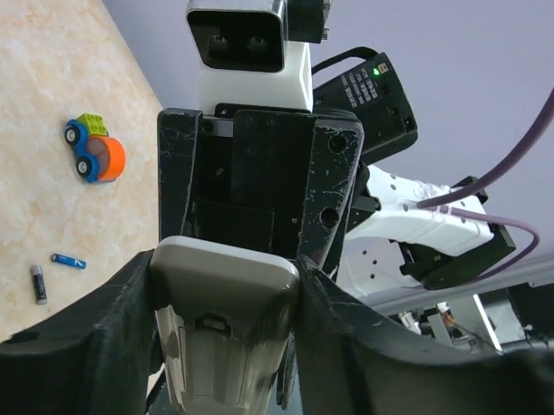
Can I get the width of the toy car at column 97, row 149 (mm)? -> My estimate is 62 millimeters.
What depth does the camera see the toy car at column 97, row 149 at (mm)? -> Roughly 543 millimeters from the viewpoint.
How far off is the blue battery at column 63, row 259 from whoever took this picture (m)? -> 0.468 meters or so.
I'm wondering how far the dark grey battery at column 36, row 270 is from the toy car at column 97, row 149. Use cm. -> About 18.9 centimeters, straight-line.
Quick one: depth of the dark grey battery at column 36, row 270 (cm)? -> It's roughly 43.5 centimeters from the lens.
